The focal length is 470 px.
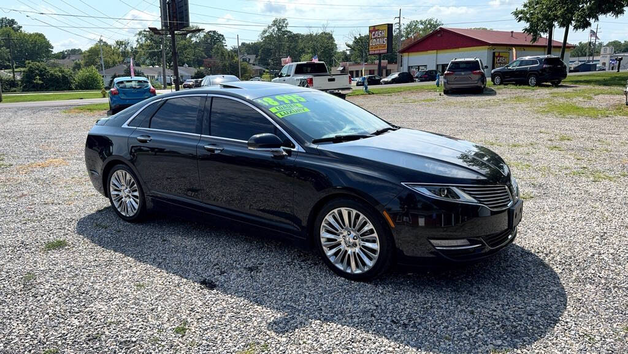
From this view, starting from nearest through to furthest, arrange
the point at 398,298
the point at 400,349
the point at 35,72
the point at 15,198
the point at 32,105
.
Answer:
the point at 400,349, the point at 398,298, the point at 15,198, the point at 32,105, the point at 35,72

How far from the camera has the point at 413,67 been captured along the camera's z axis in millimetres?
61188

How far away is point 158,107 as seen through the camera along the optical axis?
536cm

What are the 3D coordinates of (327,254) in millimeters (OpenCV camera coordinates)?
(113, 663, 4047)

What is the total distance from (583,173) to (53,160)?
32.5 feet

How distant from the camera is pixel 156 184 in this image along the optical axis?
5203mm

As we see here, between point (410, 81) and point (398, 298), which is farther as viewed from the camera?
point (410, 81)

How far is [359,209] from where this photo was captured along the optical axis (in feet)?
12.3

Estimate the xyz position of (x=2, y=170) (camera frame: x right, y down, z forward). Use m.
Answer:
(-5.83, -0.12, 8.86)

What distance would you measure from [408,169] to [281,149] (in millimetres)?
1148

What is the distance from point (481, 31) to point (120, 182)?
60068 millimetres

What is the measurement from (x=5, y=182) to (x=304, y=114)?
603 cm

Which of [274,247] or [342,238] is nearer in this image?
[342,238]

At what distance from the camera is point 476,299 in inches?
143

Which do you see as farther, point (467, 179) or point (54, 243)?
point (54, 243)

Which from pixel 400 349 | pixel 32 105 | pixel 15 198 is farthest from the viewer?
pixel 32 105

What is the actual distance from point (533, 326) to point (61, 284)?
3738 millimetres

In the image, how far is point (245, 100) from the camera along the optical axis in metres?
4.64

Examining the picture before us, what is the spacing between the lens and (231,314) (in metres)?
3.49

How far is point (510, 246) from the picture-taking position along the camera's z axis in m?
4.65

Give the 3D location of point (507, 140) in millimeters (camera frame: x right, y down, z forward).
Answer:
(4515, -851, 11055)

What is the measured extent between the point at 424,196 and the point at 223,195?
79.9 inches

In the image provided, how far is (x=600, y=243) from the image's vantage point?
15.3 feet
